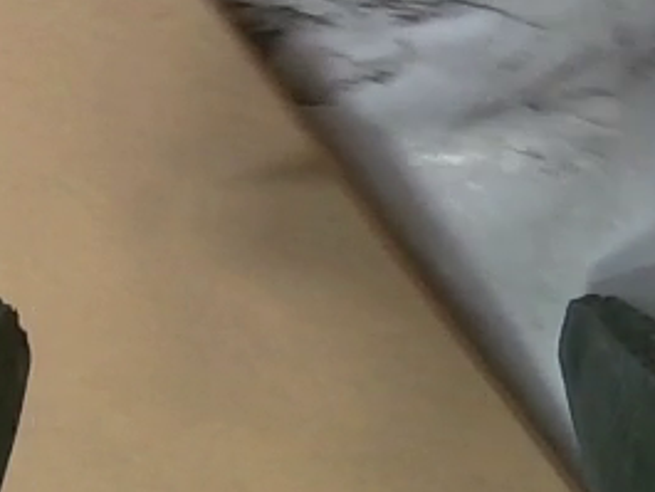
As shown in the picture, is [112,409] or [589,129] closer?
[589,129]

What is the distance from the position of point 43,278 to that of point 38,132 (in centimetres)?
3.7

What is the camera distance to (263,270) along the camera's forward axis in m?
0.178

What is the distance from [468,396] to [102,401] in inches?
3.73

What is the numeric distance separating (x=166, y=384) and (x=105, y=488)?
0.167ft

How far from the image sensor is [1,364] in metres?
0.134

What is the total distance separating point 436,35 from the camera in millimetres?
142

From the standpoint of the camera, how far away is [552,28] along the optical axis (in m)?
0.132

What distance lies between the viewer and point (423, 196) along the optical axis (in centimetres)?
15.8

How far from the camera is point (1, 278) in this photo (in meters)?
0.221

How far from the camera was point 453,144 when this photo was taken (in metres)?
0.150

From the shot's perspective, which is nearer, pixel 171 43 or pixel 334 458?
pixel 171 43

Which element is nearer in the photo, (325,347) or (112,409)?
(325,347)

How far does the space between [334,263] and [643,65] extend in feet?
0.210

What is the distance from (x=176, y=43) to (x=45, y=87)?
0.116 ft

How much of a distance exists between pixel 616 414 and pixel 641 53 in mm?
47

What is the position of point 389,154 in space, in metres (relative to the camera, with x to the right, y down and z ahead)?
(0.010, -0.015, 0.157)

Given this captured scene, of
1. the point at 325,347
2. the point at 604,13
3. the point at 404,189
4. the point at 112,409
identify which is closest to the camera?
the point at 604,13

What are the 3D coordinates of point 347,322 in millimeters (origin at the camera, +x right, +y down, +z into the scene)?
(4, 13, 174)

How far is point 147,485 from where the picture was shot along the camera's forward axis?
23.4 cm

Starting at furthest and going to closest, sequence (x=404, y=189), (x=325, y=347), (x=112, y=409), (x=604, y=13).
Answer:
(x=112, y=409)
(x=325, y=347)
(x=404, y=189)
(x=604, y=13)

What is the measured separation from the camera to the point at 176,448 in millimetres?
220

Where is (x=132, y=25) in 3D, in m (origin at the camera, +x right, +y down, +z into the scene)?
(-0.034, -0.038, 0.166)
